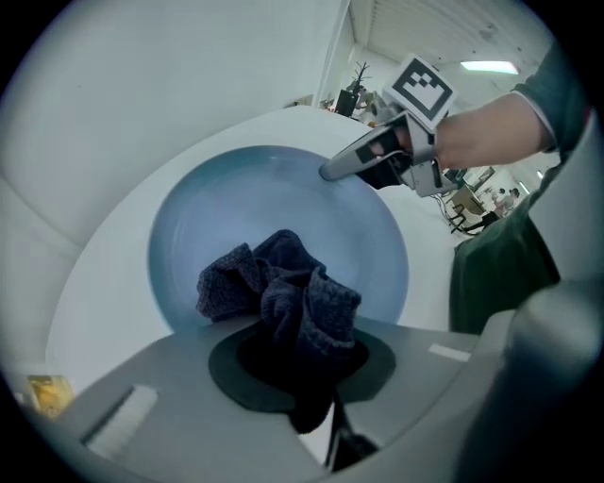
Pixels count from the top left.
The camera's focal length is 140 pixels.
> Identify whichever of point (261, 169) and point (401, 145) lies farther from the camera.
point (261, 169)
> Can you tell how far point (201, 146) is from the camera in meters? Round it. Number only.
0.24
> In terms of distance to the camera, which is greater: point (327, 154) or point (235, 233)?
point (327, 154)
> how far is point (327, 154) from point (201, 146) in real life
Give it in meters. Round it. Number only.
0.29
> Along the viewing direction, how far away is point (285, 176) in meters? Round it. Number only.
0.19
